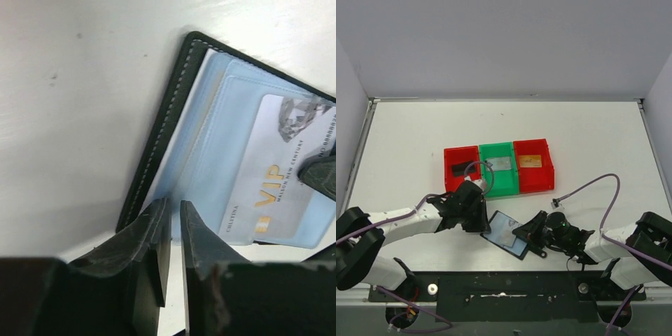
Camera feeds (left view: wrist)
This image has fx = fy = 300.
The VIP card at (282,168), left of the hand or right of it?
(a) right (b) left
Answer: (a) right
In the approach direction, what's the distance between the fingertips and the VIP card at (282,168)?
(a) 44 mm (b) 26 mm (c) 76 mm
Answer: (b) 26 mm
